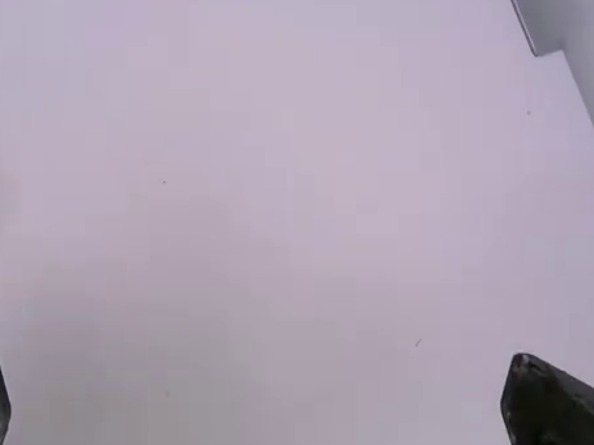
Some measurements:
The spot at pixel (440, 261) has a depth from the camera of 12 inches.
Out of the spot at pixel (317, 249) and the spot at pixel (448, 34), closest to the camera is the spot at pixel (317, 249).
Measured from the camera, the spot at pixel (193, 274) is 9 inches away.
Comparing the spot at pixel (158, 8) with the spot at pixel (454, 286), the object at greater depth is the spot at pixel (454, 286).
